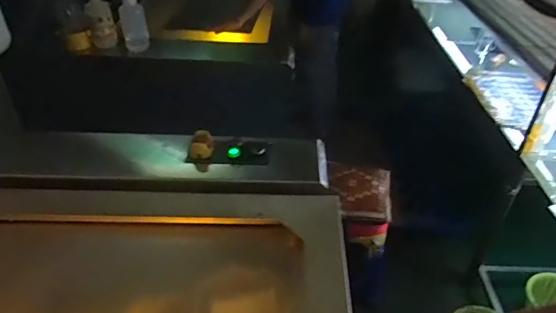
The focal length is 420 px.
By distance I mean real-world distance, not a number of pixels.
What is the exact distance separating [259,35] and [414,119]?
85.3 cm

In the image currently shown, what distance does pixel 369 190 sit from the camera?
165.7 cm

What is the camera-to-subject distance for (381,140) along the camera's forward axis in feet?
6.678

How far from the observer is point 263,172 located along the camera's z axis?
0.937 metres

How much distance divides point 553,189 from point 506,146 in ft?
0.963

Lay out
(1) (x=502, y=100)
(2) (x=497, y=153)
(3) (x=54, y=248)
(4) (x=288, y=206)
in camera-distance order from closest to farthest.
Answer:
(4) (x=288, y=206), (3) (x=54, y=248), (2) (x=497, y=153), (1) (x=502, y=100)

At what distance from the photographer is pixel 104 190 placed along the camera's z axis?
0.887m

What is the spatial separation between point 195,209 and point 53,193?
11.49 inches

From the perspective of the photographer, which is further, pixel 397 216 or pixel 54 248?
pixel 397 216

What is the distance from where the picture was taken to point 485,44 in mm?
2265

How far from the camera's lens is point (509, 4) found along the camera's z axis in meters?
1.944

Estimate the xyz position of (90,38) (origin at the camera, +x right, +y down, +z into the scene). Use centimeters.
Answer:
(-62.3, -39.7, 145.4)

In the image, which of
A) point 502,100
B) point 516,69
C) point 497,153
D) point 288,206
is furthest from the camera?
point 516,69

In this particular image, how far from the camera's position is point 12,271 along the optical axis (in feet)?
3.055

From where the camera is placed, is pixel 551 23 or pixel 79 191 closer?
pixel 79 191

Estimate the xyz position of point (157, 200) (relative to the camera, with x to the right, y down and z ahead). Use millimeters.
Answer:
(-243, 88, 881)

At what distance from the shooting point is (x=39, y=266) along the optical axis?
0.950 meters

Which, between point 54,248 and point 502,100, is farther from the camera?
point 502,100

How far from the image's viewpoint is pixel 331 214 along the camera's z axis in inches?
33.30

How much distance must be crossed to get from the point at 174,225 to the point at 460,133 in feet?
4.160

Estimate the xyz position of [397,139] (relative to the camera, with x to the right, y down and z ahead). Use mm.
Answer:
(562, -80, 1932)

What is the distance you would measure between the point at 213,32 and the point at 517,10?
1.475 meters

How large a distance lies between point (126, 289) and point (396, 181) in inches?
53.05
